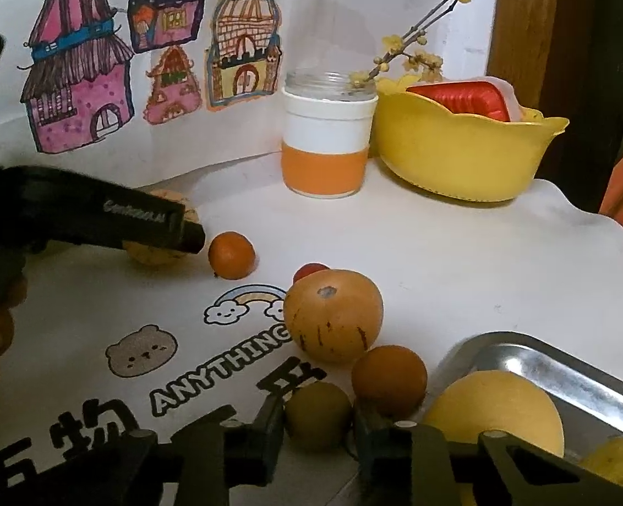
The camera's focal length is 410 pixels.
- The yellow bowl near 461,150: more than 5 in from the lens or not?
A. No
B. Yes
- B
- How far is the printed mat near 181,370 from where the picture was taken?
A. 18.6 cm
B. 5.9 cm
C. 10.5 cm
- A
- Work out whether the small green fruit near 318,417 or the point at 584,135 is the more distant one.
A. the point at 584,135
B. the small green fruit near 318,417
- A
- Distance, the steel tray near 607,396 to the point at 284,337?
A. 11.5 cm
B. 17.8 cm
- B
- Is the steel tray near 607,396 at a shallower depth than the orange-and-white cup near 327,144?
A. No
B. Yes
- B
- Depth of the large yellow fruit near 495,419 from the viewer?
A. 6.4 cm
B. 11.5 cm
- B
